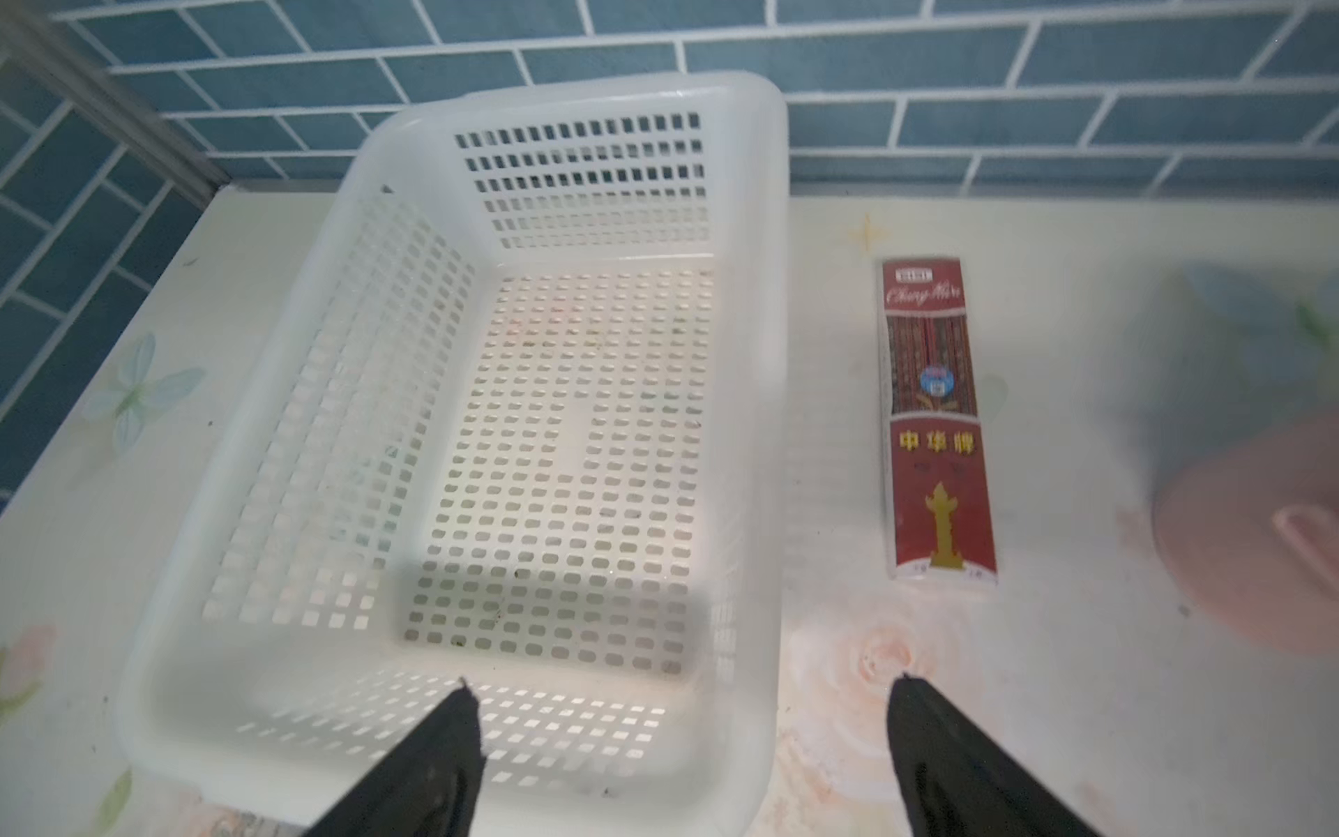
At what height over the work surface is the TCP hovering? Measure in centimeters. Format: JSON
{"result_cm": 17.5}
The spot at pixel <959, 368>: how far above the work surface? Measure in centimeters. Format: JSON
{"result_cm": 1.8}
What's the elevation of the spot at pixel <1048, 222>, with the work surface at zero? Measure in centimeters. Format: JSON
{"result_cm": 0.0}
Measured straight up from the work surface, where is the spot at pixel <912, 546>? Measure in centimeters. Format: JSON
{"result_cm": 1.8}
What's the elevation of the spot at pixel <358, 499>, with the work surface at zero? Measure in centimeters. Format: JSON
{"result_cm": 5.2}
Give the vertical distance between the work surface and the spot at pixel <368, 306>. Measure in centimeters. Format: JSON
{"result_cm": 9.1}
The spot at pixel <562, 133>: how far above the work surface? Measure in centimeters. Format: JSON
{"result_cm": 9.4}
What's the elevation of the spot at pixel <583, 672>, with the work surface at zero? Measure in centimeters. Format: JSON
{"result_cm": 0.0}
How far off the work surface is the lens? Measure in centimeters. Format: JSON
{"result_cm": 28.1}
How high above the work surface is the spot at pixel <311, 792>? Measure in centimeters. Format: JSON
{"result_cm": 10.0}
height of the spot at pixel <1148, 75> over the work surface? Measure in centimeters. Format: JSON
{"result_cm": 6.5}
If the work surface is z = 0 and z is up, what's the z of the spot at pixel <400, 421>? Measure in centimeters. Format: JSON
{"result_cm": 5.0}
